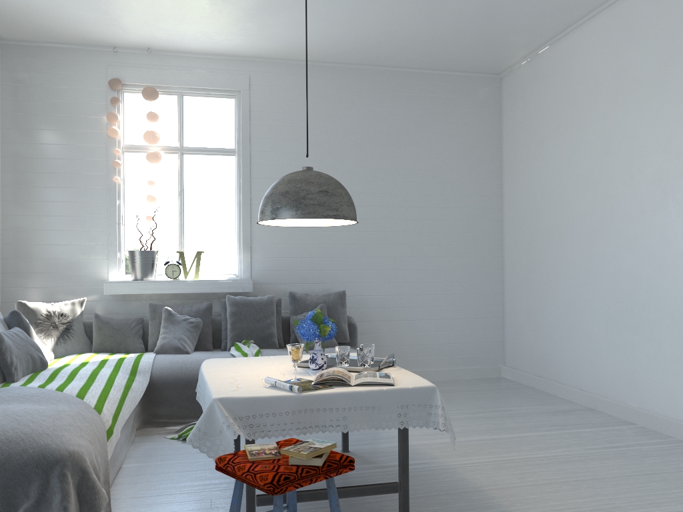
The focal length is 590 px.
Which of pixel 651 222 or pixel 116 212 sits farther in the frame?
pixel 116 212

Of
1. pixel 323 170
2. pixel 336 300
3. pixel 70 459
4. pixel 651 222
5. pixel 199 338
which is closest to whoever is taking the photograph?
pixel 70 459

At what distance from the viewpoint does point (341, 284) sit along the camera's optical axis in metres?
6.77

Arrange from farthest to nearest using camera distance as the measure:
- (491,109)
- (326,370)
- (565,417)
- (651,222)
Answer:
1. (491,109)
2. (565,417)
3. (651,222)
4. (326,370)

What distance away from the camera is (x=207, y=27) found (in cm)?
574

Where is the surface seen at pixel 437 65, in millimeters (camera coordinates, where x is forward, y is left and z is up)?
(6864, -1119, 2335)

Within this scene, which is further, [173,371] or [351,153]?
[351,153]

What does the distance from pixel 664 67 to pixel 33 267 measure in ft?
19.9

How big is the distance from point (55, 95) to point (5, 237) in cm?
155

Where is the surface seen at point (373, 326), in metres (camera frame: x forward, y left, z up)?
(6.85, -0.37, -0.69)

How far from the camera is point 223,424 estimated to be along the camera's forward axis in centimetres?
270

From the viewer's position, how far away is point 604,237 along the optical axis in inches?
211

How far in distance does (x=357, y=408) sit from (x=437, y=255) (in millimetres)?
4370

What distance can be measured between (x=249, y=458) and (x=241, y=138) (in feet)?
15.7

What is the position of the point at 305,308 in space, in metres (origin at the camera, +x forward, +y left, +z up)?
(6.18, 0.37, -0.44)

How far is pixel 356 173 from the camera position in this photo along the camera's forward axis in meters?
6.83

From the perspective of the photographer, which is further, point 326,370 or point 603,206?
point 603,206

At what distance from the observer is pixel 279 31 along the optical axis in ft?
19.2

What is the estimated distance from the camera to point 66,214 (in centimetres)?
613

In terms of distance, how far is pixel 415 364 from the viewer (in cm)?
696

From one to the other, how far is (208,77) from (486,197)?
3.52m

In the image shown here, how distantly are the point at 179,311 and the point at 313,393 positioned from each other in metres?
3.46

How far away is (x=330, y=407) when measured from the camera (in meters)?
2.84
